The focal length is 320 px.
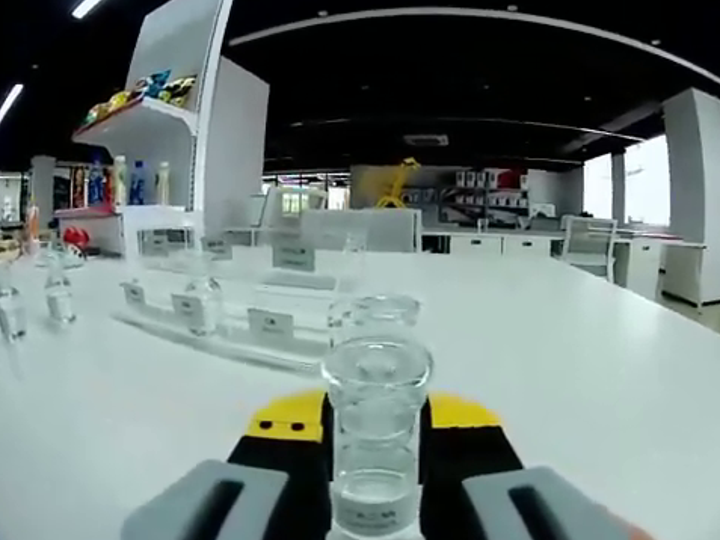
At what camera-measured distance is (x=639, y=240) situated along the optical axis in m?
1.915

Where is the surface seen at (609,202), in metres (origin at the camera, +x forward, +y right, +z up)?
(4.010, 4.109, 1.021)

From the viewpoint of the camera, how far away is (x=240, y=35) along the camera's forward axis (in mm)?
2471

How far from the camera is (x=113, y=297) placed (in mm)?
436

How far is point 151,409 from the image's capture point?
0.613 feet

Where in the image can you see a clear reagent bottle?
(376, 436)

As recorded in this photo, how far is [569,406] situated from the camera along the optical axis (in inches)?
7.57

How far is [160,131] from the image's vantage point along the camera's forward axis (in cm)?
102.3

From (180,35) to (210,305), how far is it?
151.5cm

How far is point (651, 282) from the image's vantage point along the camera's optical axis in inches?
76.00

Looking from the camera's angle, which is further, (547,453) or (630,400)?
(630,400)

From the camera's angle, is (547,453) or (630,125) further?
(630,125)

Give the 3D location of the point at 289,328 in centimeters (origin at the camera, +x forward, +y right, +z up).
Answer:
(28.8, -6.6, -5.4)

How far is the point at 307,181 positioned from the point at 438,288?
4893 mm

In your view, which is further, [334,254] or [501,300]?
[501,300]

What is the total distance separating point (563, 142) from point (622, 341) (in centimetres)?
562.6

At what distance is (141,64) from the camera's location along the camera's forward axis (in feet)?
3.691

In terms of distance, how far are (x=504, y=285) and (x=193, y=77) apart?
1372mm
